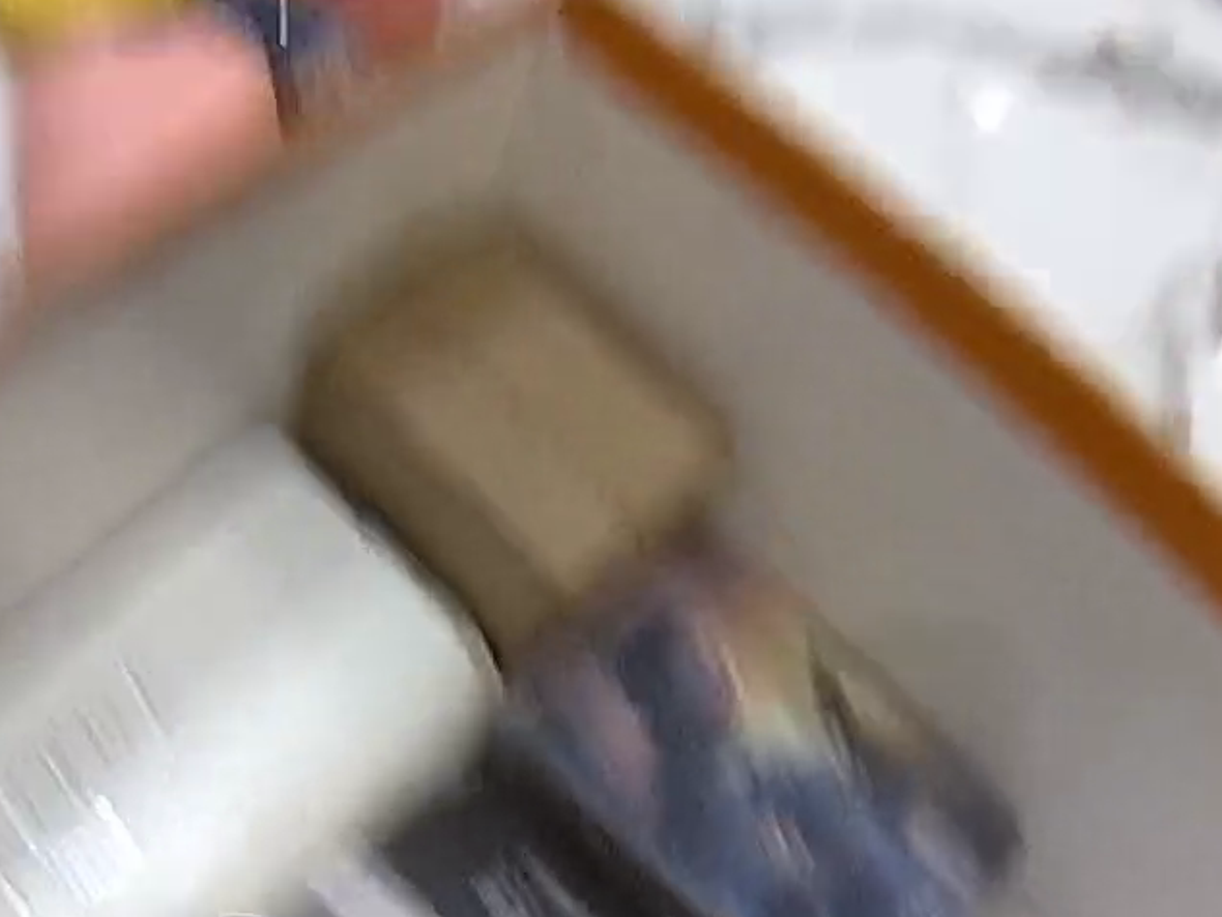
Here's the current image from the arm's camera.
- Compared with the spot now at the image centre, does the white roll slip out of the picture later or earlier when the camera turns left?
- later
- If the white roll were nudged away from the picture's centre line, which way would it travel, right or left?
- left
